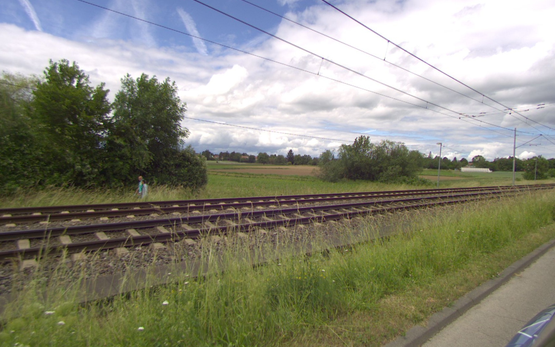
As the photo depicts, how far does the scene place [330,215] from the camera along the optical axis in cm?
979

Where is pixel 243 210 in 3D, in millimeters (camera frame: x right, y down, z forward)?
(-1132, 1176, 10784)

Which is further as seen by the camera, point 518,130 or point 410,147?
point 410,147

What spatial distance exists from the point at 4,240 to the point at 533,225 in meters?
11.9

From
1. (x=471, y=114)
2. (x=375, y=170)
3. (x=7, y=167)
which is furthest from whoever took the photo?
(x=375, y=170)

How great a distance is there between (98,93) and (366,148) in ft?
188

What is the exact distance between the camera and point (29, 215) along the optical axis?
8522mm

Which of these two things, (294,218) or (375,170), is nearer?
(294,218)

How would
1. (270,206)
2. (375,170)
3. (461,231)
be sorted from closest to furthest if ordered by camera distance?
(461,231) → (270,206) → (375,170)

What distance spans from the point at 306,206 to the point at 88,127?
43.7 ft

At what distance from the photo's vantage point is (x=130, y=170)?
62.0 feet

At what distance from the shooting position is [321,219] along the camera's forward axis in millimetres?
9490

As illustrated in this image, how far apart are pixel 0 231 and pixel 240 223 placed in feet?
17.0

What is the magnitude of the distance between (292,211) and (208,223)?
10.9ft

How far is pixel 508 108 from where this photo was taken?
23.8 m

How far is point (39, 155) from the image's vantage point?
17007 mm

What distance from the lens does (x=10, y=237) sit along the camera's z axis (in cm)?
590

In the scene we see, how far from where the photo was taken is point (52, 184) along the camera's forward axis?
1644 centimetres

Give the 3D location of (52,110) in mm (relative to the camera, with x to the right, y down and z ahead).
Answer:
(-11873, -3224, 16744)

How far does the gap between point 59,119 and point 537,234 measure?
71.4 feet

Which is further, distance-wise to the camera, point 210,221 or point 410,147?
point 410,147

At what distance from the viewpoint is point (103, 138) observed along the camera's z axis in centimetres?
1731

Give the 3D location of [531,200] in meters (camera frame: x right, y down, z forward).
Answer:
(7.61, 0.78, 9.93)
